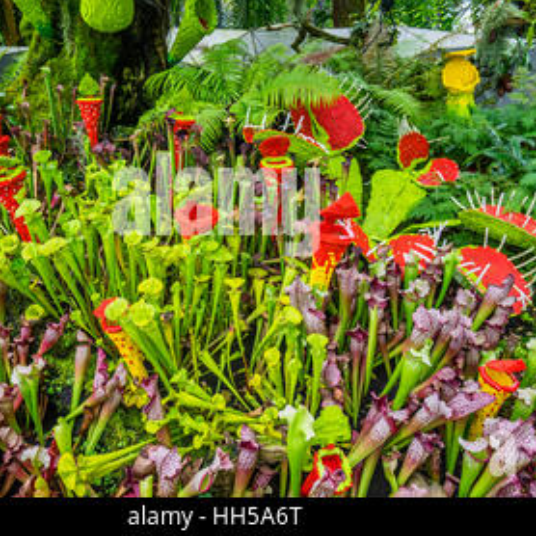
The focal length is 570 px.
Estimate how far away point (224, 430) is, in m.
1.56
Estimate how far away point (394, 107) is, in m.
2.83
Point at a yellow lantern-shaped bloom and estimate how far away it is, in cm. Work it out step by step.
Pixel: (459, 81)
Edge pixels: (459, 53), (461, 116)
Size in pixels = sqrt((461 - 459)^2 + (116 - 53)^2) = 63 px
Real size ≈ 30.8 cm
Depth = focal length * real size / size in pixels = 570 * 30.8 / 63 = 278.7 cm
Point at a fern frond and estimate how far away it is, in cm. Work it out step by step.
Pixel: (299, 89)
Edge pixels: (257, 91), (338, 85)
Size in pixels = sqrt((338 - 257)^2 + (91 - 85)^2) = 81 px
Real size ≈ 36.2 cm
Depth = focal length * real size / size in pixels = 570 * 36.2 / 81 = 254.7 cm
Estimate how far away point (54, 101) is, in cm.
300.3
